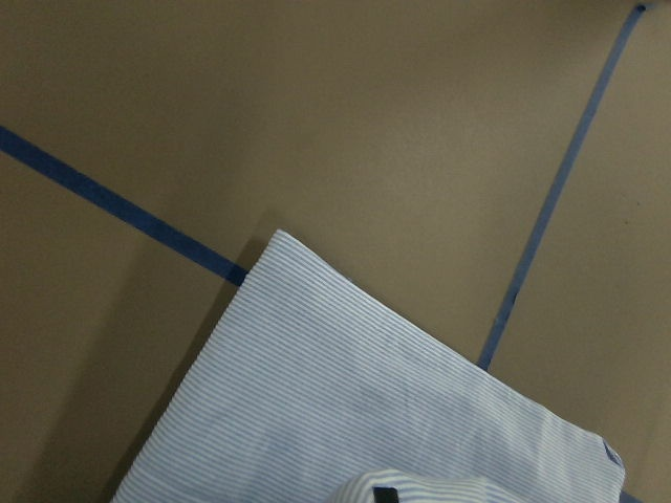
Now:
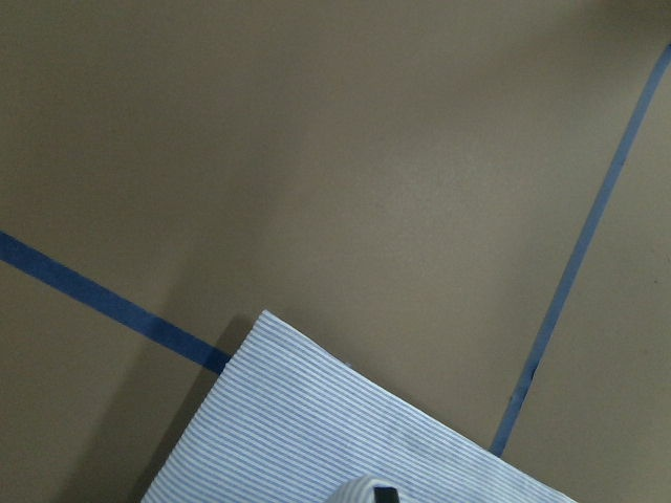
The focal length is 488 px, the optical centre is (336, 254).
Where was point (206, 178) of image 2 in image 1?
[224, 117]
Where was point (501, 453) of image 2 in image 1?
[487, 367]
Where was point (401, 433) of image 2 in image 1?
[396, 343]
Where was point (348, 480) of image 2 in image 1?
[351, 379]
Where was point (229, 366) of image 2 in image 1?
[248, 275]
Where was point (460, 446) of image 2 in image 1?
[450, 358]
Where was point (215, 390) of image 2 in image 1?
[237, 295]
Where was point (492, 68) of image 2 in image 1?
[472, 27]
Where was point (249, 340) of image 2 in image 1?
[265, 253]
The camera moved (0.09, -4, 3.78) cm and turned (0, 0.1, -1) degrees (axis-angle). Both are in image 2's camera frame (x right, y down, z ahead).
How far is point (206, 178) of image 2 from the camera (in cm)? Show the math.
In image 1: (224, 117)
Lens distortion: small
With the camera's turn undone = (224, 117) rotated by (0, -0.1, 1) degrees = (226, 115)
Disparity in y = 115 - 178 = -63 px
Pixels from centre = 115 - 254 = -139 px
Depth = (focal length * move down - pixels from centre * move ahead) / disparity = (488 * (-4) - (-139) * 3.78) / (-63) = (-1952 - (-525.42)) / (-63) = -1426.58 / (-63) = 22.6 cm
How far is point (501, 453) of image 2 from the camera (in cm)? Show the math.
In image 1: (487, 367)
Lens distortion: small
With the camera's turn undone = (487, 367) rotated by (0, -0.1, 1) degrees = (484, 370)
Disparity in y = 370 - 453 = -83 px
Pixels from centre = 370 - 254 = 116 px
Depth = (focal length * move down - pixels from centre * move ahead) / disparity = (488 * (-4) - 116 * 3.78) / (-83) = (-1952 - 438.48) / (-83) = -2390.48 / (-83) = 28.8 cm
